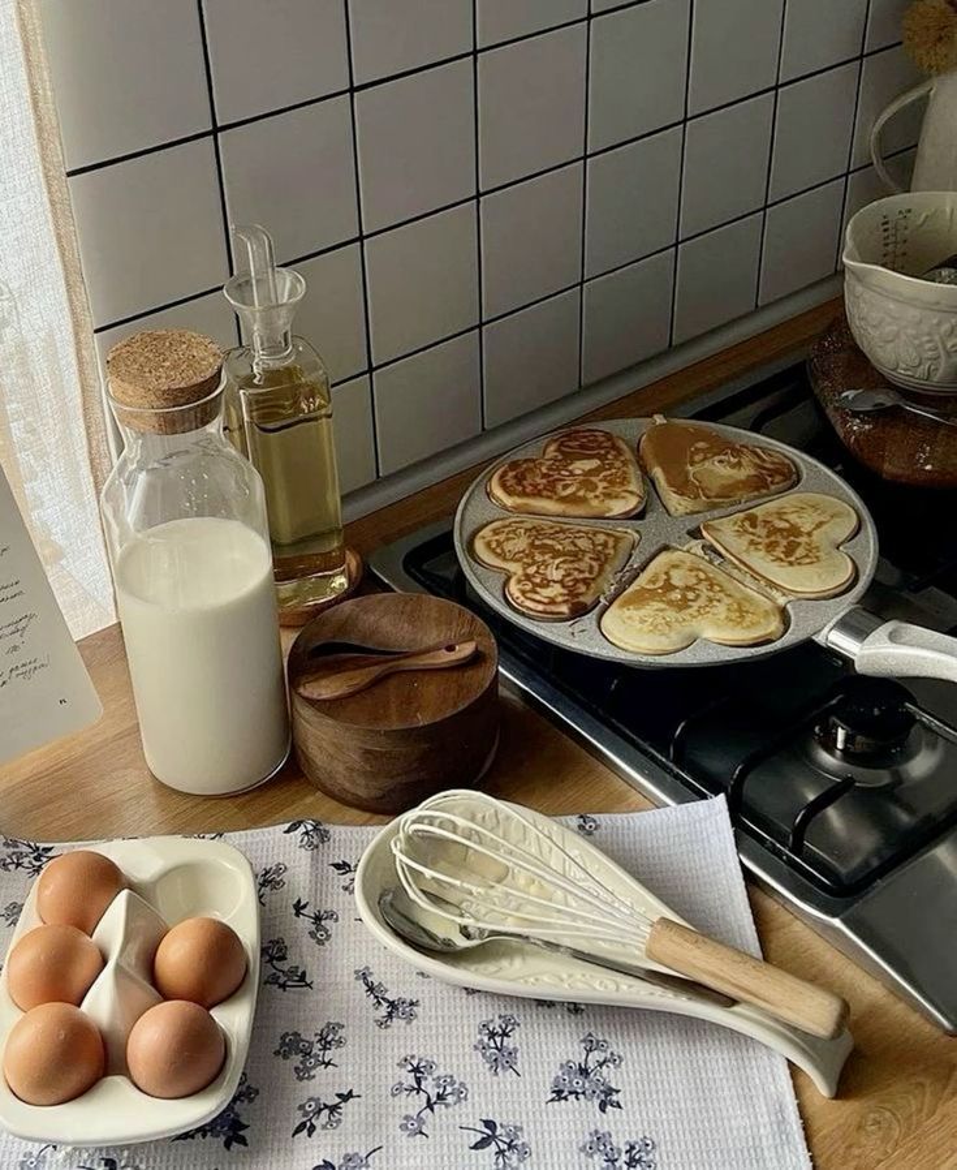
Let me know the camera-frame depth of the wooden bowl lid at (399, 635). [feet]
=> 4.2
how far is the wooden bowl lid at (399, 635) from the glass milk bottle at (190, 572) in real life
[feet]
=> 0.4
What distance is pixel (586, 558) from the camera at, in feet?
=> 4.4
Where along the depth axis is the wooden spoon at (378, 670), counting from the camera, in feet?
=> 4.1
